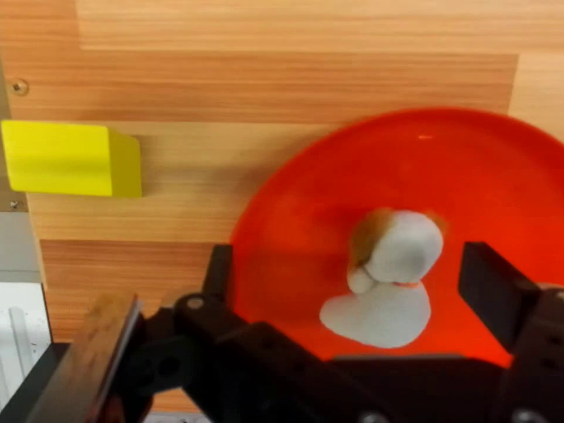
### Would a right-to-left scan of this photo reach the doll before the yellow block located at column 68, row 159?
yes

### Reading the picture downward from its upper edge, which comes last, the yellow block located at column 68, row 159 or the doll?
the doll

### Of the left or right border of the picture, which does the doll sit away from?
left

